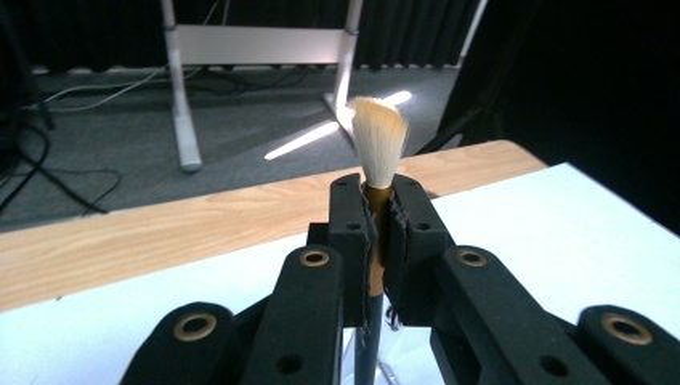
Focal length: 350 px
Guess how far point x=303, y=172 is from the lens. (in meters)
Approximately 1.382 m.
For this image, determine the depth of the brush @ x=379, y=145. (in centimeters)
9.0 cm, roughly.
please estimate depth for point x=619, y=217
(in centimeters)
Close to 41.9 cm.
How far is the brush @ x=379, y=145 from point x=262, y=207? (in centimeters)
28.7 cm
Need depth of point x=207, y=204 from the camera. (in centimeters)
35.3 cm from the camera.
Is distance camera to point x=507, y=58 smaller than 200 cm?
Yep.
